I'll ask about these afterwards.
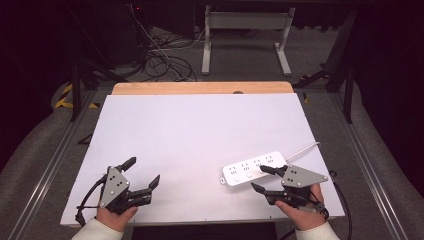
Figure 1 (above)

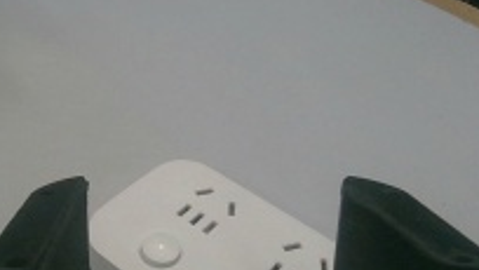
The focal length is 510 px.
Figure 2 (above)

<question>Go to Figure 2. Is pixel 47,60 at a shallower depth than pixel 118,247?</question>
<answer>Nope</answer>
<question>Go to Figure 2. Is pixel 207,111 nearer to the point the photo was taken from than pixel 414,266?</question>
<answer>Nope</answer>
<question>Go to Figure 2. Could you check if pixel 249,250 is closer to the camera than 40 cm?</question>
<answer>Yep</answer>
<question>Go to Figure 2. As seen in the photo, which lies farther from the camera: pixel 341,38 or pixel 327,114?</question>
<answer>Pixel 341,38</answer>
